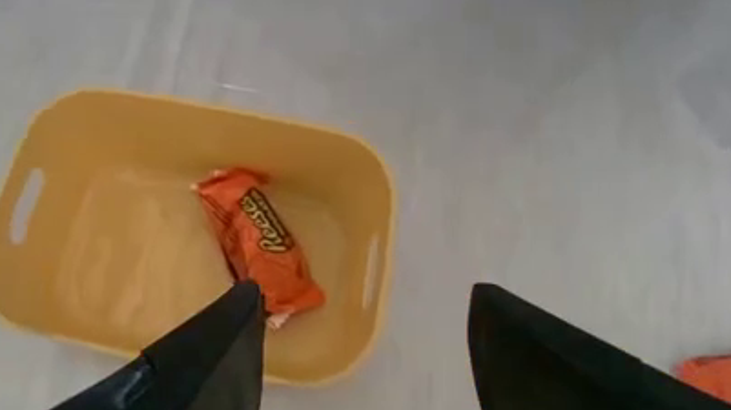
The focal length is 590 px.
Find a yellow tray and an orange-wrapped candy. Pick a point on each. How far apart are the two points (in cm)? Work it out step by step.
Yellow tray: pixel (101, 265), depth ~ 27.7 cm
Orange-wrapped candy: pixel (259, 246), depth ~ 26.4 cm
Gap in the image plane ~ 7.6 cm
Depth gap = 27.7 - 26.4 = 1.3 cm
Total distance = sqrt(gap in the image plane**2 + depth gap**2) = sqrt(7.6**2 + 1.3**2) = 7.7 cm
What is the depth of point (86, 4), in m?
0.338
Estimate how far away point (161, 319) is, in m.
0.270
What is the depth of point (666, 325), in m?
0.287
